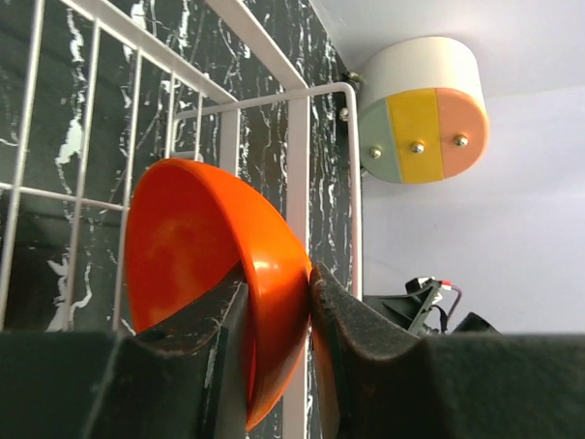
The surface at 127,85 lies at roughly 24.5 cm from the camera.
The surface at 369,92 lies at roughly 69.4 cm from the camera.
The surface at 26,145 lies at roughly 18.3 cm from the camera.
The surface at 529,259 lies at roughly 77.2 cm from the camera.
The surface at 379,154 lies at roughly 72.8 cm from the camera.
The surface at 193,54 lies at roughly 31.3 cm from the camera.
